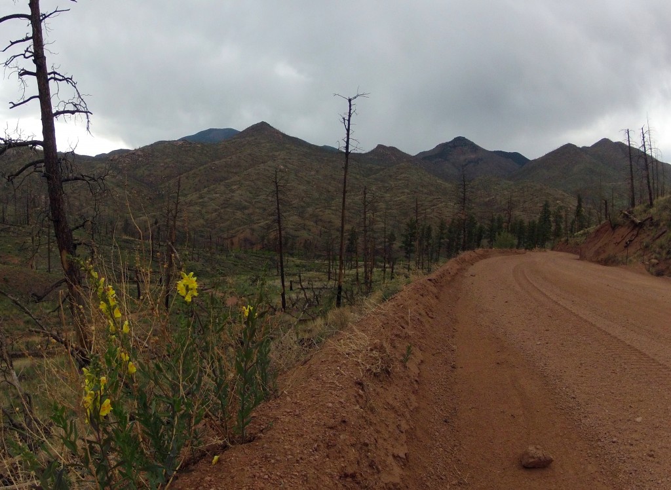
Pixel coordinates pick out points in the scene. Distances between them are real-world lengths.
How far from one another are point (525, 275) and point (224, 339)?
13.2 metres

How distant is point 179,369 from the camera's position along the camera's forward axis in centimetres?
240

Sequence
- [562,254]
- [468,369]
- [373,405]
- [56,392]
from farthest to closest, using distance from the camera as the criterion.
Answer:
1. [562,254]
2. [468,369]
3. [373,405]
4. [56,392]

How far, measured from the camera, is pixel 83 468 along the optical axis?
2324mm

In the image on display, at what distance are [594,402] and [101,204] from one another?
10.7m

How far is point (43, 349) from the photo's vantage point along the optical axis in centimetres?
236

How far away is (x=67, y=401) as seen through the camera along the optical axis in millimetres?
2254

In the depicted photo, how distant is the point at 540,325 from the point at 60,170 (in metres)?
9.50

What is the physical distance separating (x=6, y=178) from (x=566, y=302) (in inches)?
467

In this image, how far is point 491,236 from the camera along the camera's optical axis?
73.0 metres

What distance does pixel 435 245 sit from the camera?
7944 centimetres

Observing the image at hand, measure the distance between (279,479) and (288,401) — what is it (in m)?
1.17

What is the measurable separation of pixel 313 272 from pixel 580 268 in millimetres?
41412

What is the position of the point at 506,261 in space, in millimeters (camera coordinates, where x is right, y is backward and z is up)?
(9162, -21266, -893)

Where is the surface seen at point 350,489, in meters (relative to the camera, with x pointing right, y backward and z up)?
(0.10, -2.69, -1.66)

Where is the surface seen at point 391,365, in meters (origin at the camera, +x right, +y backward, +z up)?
(0.69, -4.89, -1.49)

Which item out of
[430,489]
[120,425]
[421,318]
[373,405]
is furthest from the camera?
[421,318]

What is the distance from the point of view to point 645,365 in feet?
15.5

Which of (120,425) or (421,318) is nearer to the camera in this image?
(120,425)

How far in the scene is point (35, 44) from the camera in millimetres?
7496

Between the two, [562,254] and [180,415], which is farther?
[562,254]

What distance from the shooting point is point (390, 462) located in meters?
3.21

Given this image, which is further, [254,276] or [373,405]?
[373,405]
